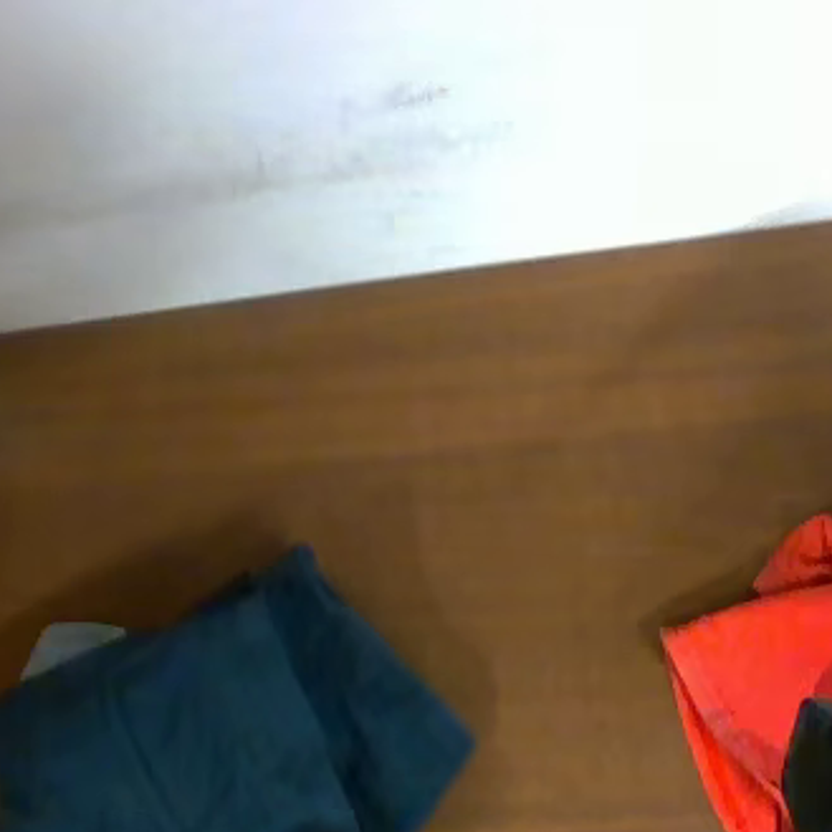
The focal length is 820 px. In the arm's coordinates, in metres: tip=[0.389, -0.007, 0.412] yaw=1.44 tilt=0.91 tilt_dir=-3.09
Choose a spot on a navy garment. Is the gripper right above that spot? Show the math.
Navy garment: at (193, 734)
Spot straight below the gripper: (558, 818)
Offset right in the image ≈ -0.194 m
Offset up in the image ≈ 0.040 m
Image right, in the arm's axes = (cos(yaw), sin(yaw)) = (cos(1.44), sin(1.44)) = (0.130, 0.991)
Image up, in the arm's axes = (-sin(yaw), cos(yaw)) = (-0.991, 0.130)
Move = offset right * image right + offset up * image up = -0.194 * (0.130, 0.991) + 0.040 * (-0.991, 0.130) = (-0.065, -0.187) m
New position = tip + move = (0.389, -0.007) + (-0.065, -0.187) = (0.324, -0.194) m
Length of the move = sqrt((-0.065)^2 + (-0.187)^2) = 0.198 m
Lined up (within 0.02 m)? 0.198 >= 0.02, so no
